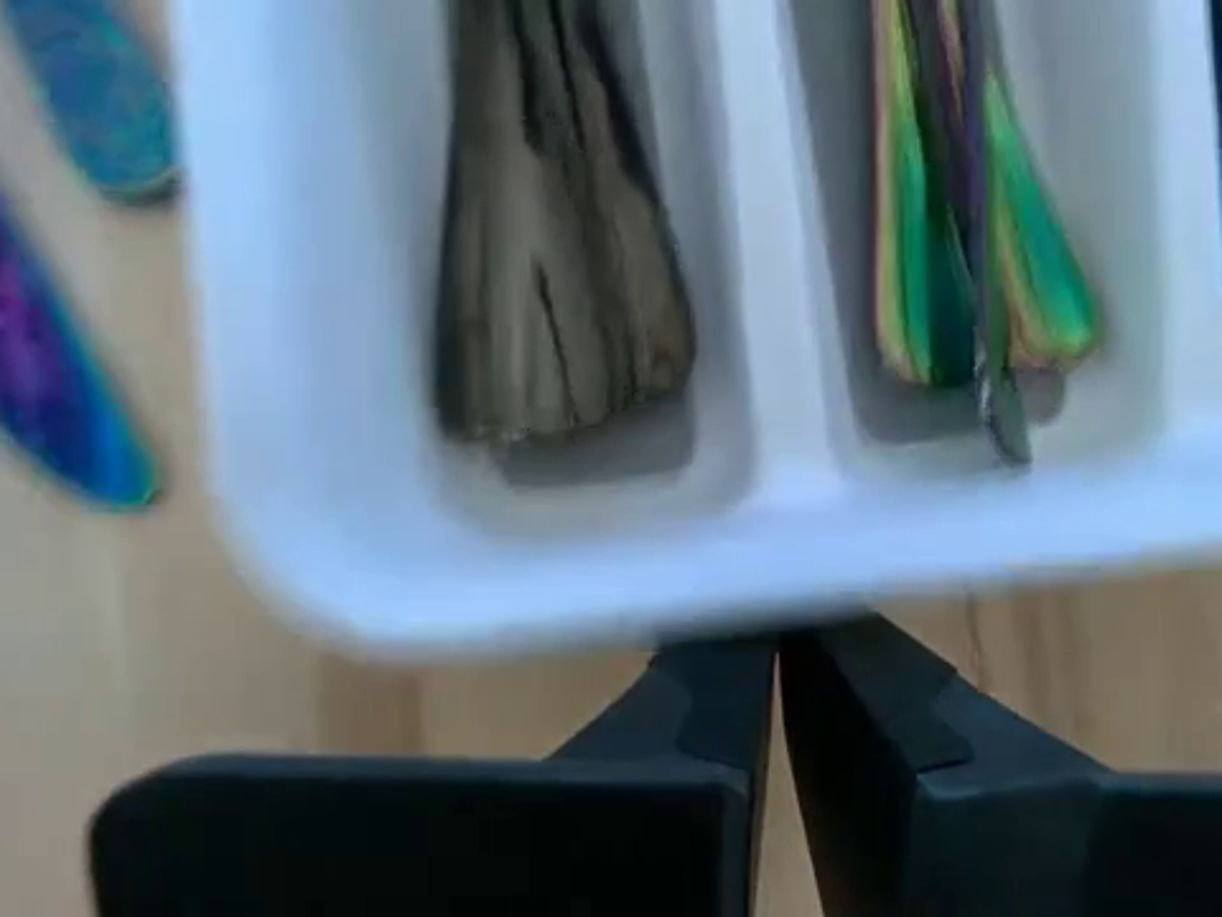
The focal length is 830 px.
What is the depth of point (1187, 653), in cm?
13.1
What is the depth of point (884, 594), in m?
0.081
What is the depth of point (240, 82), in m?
0.088
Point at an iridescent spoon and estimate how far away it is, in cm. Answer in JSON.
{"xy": [77, 39], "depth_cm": 13.0}
